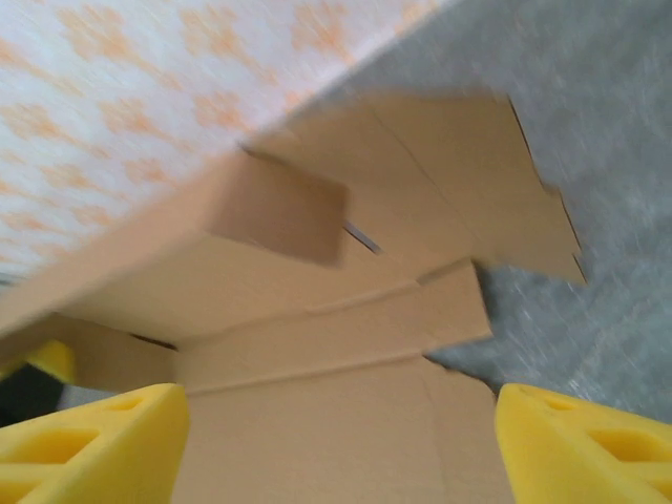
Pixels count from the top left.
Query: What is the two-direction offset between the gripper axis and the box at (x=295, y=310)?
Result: Left by 0.037 meters, down by 0.119 meters
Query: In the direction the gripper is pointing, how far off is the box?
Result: Around 0.210 meters
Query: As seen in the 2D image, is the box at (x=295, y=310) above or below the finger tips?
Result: Above
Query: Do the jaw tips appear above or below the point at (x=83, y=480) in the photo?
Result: Above
